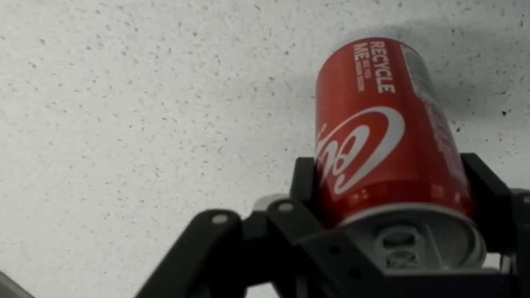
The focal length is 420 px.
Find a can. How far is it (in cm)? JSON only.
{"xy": [394, 199], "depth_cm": 11.6}
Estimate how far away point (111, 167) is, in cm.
30.1
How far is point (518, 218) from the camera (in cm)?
11.3
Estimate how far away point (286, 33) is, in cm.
22.0
